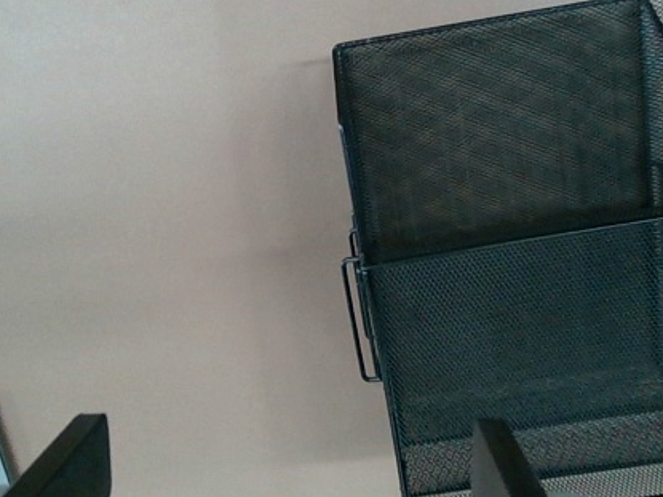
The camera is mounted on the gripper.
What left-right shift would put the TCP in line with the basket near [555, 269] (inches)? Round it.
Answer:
8 in right
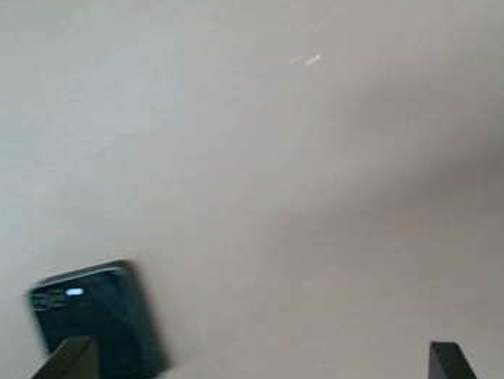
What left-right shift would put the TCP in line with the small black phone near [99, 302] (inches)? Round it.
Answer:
5 in left
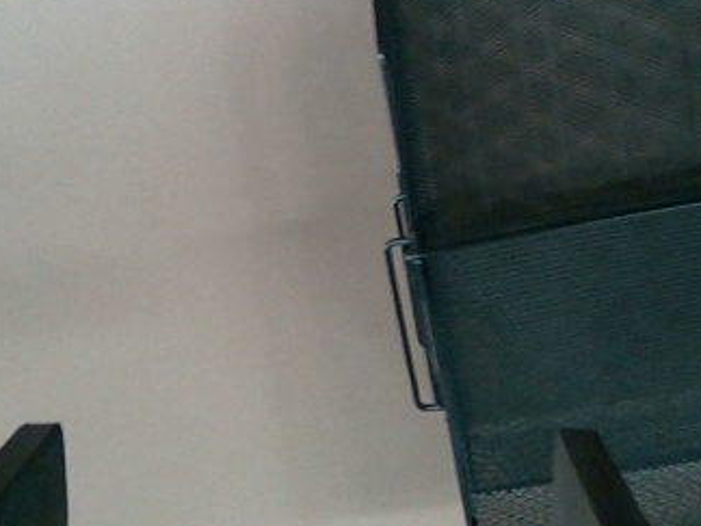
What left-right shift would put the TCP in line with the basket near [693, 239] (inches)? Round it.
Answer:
8 in right
